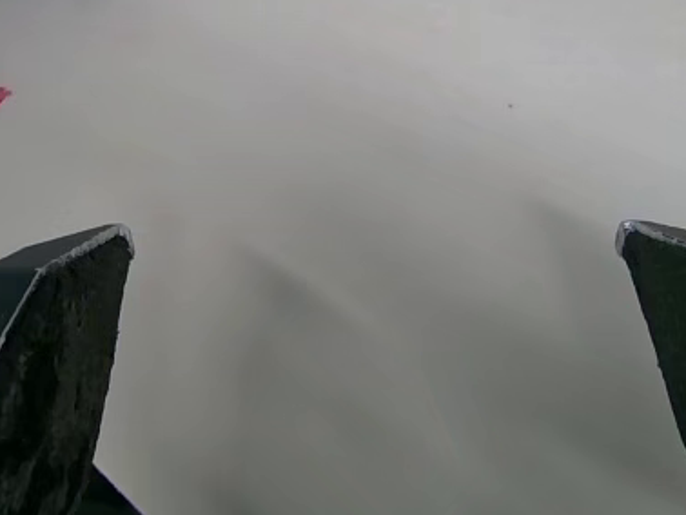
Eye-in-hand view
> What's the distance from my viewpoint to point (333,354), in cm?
13.5 cm.
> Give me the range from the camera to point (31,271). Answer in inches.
2.8 in.
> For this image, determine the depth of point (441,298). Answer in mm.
141 mm.
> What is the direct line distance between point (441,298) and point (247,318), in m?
0.038 m.
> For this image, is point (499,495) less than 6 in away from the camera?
Yep.
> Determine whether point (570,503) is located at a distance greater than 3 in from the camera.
Yep.
